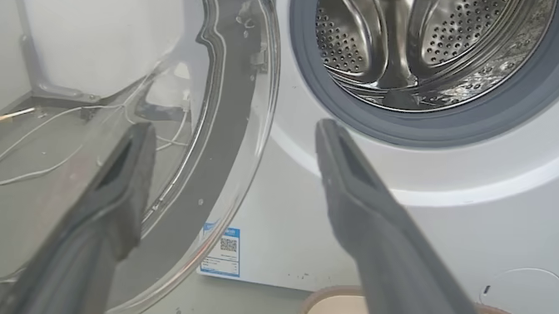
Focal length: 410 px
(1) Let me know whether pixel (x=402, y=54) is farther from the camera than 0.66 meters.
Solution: yes
